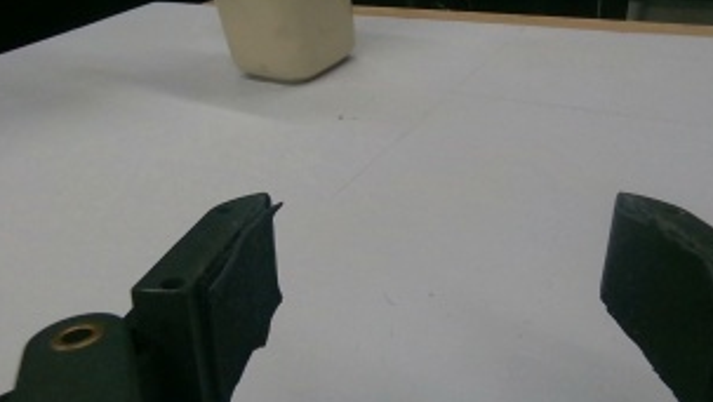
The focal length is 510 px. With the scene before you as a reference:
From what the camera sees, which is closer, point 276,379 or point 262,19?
point 276,379

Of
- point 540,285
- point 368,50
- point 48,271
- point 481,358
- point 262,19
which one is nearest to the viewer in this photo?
point 481,358

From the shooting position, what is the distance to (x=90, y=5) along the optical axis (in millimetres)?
1123

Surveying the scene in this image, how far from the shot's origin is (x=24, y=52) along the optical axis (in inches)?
22.35

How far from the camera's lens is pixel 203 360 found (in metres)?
0.073

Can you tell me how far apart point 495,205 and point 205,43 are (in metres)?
0.385

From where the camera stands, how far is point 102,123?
0.376 m

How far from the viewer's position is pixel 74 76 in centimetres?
48.0

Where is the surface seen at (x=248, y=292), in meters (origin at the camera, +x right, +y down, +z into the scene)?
(-0.018, 0.015, 0.087)

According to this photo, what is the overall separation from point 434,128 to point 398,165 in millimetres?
45

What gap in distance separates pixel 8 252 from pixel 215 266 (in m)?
0.231

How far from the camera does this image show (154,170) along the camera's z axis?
30.6 centimetres

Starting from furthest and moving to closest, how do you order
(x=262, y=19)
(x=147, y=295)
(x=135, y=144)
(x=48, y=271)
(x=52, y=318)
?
(x=262, y=19)
(x=135, y=144)
(x=48, y=271)
(x=52, y=318)
(x=147, y=295)

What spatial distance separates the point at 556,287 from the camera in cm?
18.5

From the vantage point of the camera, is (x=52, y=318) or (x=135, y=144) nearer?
(x=52, y=318)

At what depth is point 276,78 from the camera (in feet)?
1.289

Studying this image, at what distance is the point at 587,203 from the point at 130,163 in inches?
10.15

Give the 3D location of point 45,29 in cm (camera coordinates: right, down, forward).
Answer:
(-60.1, -33.4, 105.3)

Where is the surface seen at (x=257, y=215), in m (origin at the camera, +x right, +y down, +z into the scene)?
(-0.017, 0.003, 0.093)

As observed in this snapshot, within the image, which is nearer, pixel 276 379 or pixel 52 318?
pixel 276 379

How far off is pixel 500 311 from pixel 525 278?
0.78 inches

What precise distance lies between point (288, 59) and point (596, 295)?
0.272 metres

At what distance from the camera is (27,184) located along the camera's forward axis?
1.030 feet
